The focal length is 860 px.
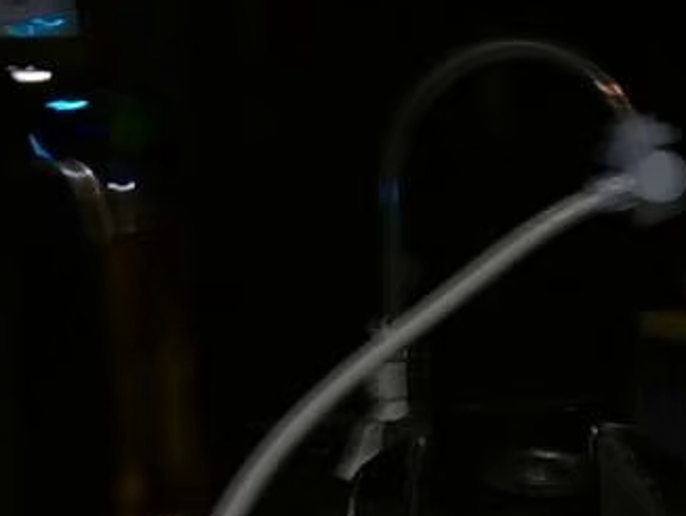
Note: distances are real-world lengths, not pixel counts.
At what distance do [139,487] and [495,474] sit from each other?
0.222 m

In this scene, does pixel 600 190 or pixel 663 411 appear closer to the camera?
pixel 600 190

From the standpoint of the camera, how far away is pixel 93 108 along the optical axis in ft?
1.803

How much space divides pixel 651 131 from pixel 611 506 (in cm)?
39.7

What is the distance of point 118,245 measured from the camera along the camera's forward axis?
484mm

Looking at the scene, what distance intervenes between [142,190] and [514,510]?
29.1cm

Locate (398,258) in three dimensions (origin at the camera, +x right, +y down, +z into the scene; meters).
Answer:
(0.035, 0.000, 0.524)

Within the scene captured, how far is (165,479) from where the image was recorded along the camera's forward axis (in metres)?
0.506

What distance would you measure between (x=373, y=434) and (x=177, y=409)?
0.377ft

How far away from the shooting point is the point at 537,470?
54.5cm

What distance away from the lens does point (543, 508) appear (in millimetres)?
516

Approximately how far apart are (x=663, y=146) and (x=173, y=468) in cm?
33.3

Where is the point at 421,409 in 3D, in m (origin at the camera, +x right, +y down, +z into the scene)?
(0.048, 0.091, 0.508)

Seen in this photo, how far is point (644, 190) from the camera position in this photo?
44.2 cm

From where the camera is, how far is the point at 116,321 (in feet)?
1.613

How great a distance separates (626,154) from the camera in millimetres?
459

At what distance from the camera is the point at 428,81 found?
19.65 inches

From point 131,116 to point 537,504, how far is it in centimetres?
33.8

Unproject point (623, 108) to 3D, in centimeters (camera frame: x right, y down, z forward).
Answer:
(15.8, -8.4, 47.2)
